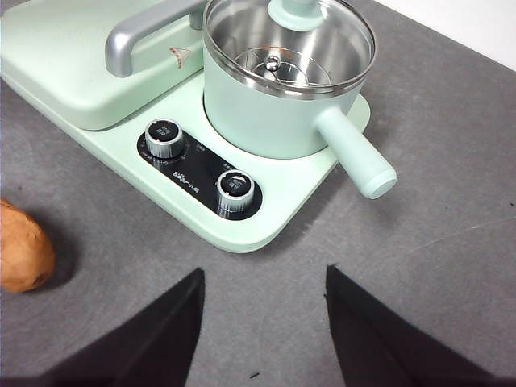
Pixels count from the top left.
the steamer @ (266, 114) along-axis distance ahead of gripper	0.211m
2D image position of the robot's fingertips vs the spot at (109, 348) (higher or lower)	higher
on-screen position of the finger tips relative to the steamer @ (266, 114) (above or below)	below
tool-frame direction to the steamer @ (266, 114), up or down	up
